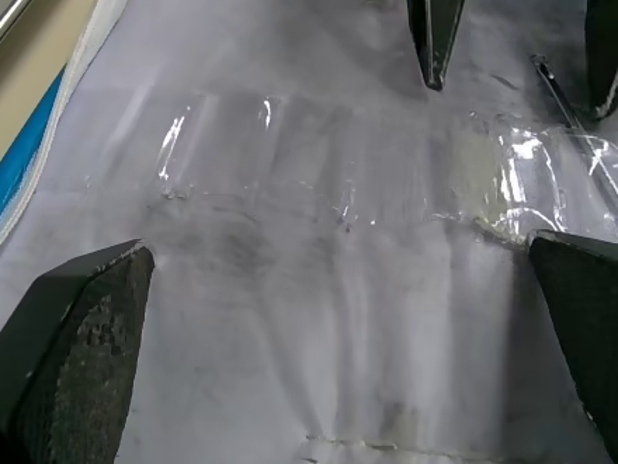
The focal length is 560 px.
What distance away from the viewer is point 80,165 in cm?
11.7

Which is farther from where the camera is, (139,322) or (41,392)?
(139,322)

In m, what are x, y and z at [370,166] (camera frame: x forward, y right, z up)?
(0.116, 0.013, 0.014)

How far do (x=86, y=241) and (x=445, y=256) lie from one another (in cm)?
7.0

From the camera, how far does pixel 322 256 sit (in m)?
0.105

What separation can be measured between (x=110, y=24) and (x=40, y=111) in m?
0.035

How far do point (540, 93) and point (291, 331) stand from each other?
0.082m

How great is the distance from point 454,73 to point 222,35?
0.061 meters

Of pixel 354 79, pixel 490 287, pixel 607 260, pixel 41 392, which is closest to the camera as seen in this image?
pixel 41 392

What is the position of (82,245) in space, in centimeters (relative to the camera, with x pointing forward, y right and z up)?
(10.7, -4.5, -0.3)

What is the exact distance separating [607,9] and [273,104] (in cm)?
8.2

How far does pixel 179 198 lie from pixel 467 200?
0.191 feet

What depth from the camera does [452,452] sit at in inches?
3.38

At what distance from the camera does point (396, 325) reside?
3.84 inches

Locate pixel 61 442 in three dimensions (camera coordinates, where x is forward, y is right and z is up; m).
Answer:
(0.061, -0.028, -0.023)

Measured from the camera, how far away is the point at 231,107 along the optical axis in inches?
5.01

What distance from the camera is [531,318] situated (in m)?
0.099

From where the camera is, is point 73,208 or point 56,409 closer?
point 56,409

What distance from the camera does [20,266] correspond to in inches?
4.08

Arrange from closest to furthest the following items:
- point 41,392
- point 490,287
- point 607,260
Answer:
point 41,392 < point 607,260 < point 490,287

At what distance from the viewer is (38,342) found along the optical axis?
6.2 centimetres

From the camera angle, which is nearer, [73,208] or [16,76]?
[73,208]

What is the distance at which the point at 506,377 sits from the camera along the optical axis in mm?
93
